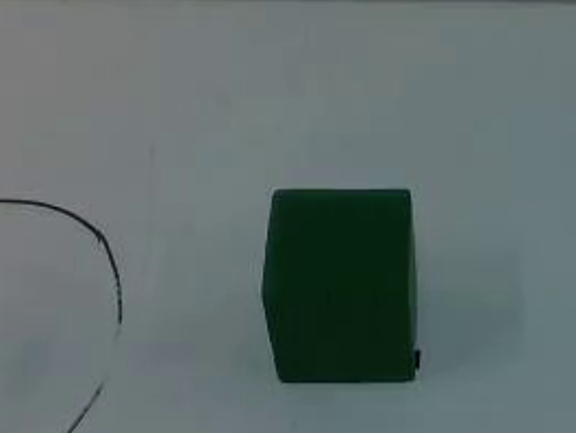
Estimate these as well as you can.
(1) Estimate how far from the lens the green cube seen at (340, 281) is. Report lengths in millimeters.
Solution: 430mm.
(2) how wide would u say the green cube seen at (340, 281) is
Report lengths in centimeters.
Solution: The green cube seen at (340, 281): about 5.0cm.
